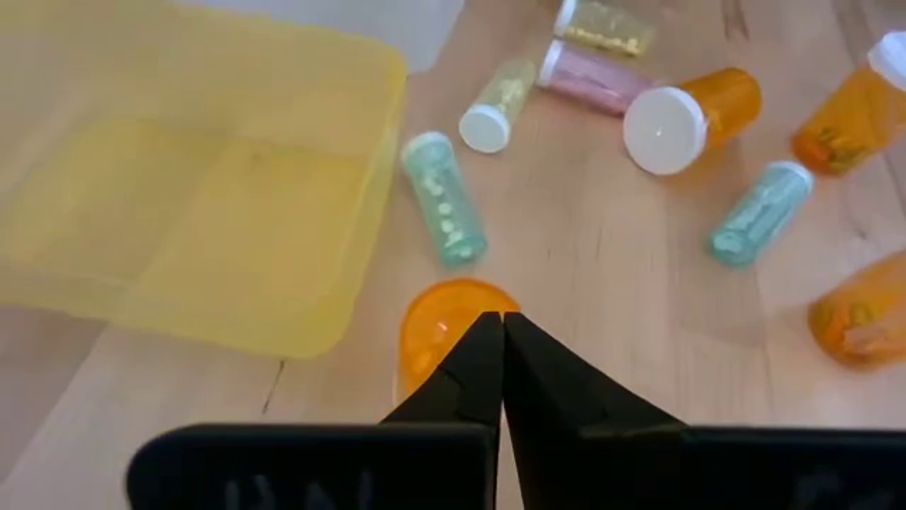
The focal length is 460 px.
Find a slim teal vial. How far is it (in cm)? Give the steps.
Position in the image: (759, 218)
Endpoints: (723, 261), (801, 166)
Apparent span = √((801 − 723)² + (261 − 166)²) = 123 px
Real span ≈ 6.8 cm
Depth = focal length × real span ÷ apparent span = 460 × 6.8 ÷ 123 = 25.4 cm
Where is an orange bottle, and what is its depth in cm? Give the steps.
Position in the image: (857, 318)
Endpoints: (857, 274), (857, 367)
Apparent span = 367 − 274 = 93 px
Real span ≈ 4.5 cm
Depth = focal length × real span ÷ apparent span = 460 × 4.5 ÷ 93 = 22.3 cm
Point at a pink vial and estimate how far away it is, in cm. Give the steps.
Position in the image: (581, 75)
Endpoints: (586, 102), (604, 58)
Apparent span = √((604 − 586)² + (102 − 58)²) = 48 px
Real span ≈ 2.9 cm
Depth = focal length × real span ÷ apparent span = 460 × 2.9 ÷ 48 = 27.8 cm
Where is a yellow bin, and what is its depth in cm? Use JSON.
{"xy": [200, 121], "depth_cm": 24.3}
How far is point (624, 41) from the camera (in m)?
0.328
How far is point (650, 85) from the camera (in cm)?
28.2
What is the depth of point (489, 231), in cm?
23.5
